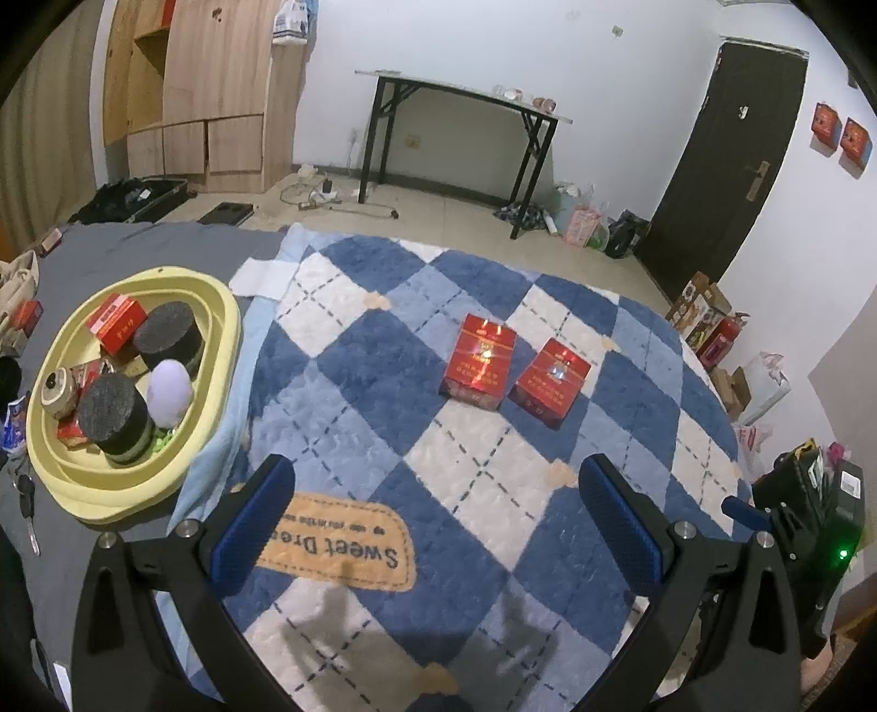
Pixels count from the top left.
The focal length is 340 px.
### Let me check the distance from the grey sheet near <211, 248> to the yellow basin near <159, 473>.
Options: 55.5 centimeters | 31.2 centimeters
31.2 centimeters

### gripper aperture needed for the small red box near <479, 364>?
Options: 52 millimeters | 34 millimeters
52 millimeters

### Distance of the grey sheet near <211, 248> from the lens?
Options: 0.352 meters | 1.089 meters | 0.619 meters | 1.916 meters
0.352 meters

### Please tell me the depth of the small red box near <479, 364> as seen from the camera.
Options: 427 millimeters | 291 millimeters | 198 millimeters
291 millimeters

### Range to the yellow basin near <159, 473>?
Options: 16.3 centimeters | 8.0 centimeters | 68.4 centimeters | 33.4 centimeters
16.3 centimeters

